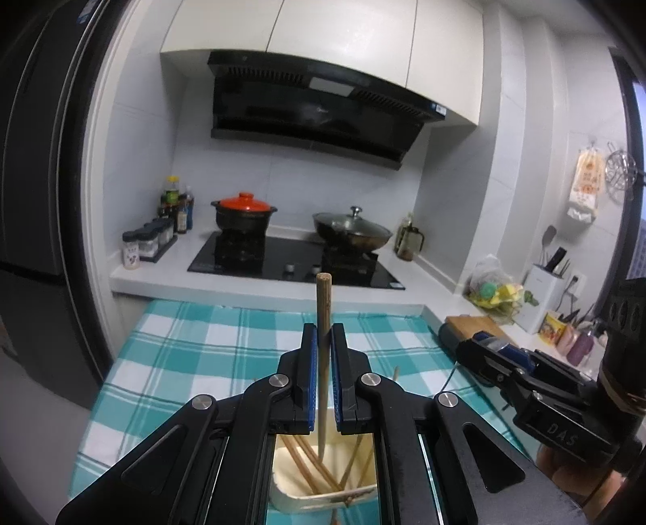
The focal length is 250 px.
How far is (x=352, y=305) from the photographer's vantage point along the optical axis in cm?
74.5

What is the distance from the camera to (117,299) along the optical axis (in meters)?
0.586

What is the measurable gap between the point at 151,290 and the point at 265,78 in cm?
81.3

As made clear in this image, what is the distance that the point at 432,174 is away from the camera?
1.127m

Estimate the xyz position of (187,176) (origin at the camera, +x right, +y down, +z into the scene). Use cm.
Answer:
(-62.7, -43.0, 100.1)

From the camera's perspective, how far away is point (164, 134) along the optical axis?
76.8 centimetres

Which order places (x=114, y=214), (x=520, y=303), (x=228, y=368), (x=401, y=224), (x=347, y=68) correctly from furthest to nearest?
(x=401, y=224) > (x=520, y=303) > (x=347, y=68) > (x=114, y=214) > (x=228, y=368)

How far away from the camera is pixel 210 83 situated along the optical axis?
84.0 centimetres

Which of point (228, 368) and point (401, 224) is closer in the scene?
point (228, 368)

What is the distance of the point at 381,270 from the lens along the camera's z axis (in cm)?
100.2

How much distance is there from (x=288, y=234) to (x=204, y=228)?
41.7 centimetres

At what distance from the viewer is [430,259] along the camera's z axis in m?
1.128

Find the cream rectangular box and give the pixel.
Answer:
[323, 496]

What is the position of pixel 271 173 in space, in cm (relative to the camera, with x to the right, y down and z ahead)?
(-22.8, -44.0, 108.9)

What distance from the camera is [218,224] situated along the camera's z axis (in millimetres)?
843

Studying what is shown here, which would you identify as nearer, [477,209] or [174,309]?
[174,309]

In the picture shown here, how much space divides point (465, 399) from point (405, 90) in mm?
993

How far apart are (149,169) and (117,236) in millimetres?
307

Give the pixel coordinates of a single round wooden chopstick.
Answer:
(323, 306)
